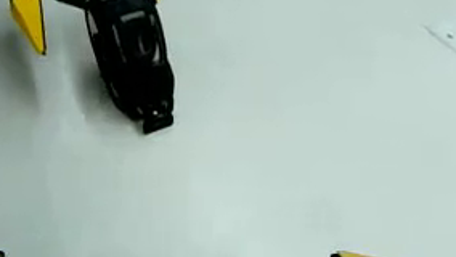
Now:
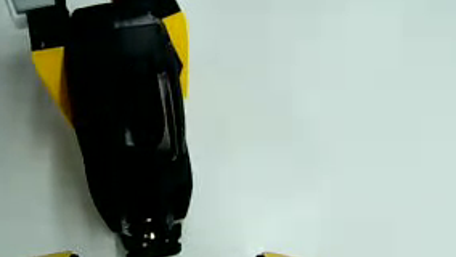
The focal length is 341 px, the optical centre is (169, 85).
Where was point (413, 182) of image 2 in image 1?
[320, 73]
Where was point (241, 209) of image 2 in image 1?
[208, 97]
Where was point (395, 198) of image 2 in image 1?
[308, 82]
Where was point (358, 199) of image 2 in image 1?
[282, 84]
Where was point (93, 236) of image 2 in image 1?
[119, 127]
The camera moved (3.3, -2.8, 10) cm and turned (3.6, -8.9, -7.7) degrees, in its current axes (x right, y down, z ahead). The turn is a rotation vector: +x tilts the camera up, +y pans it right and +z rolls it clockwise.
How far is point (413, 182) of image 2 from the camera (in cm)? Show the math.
Match in image 1: (320, 73)
Lens distortion: too large to triangulate
Depth by eye ≈ 14.9 cm
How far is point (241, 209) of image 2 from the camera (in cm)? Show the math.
Match in image 1: (208, 97)
Lens distortion: too large to triangulate
Depth by eye ≈ 15.5 cm
